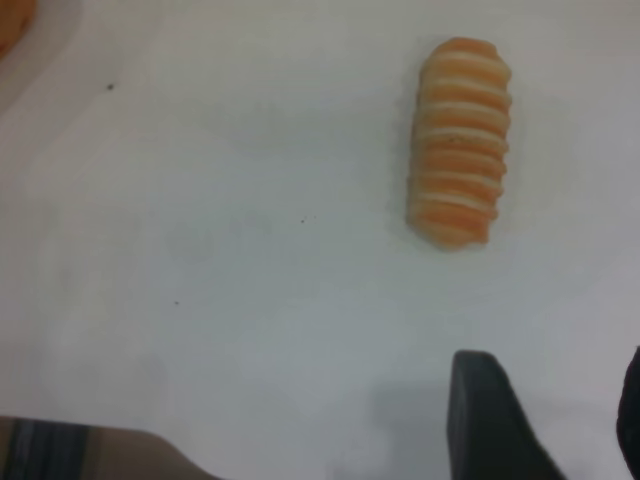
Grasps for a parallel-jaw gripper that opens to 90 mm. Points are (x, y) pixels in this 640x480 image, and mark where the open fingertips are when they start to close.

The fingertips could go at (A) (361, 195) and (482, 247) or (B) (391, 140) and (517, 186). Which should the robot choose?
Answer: B

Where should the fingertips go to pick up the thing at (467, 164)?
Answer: [[395, 139], [518, 154]]

